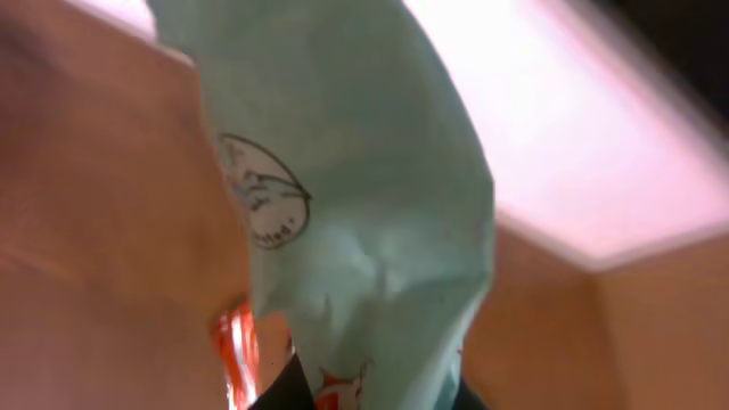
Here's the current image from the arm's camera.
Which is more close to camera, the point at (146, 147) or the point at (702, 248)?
Should be the point at (146, 147).

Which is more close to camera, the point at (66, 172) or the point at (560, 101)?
Should be the point at (66, 172).

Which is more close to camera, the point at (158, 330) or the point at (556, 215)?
Should be the point at (158, 330).

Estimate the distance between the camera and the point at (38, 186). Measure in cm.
The point at (38, 186) sits about 39.1 cm away.

